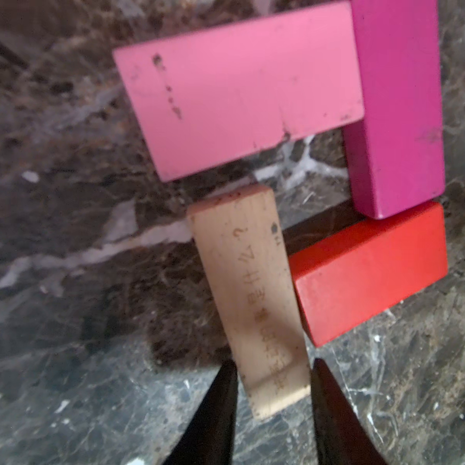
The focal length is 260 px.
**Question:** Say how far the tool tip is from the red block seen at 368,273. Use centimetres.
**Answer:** 4.9

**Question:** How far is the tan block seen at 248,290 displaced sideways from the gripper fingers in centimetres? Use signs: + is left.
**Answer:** 0.7

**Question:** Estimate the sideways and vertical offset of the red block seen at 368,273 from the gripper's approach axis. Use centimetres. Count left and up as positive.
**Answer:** -3.5, 3.2

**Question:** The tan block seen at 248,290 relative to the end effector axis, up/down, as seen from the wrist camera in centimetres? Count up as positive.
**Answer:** 3.5

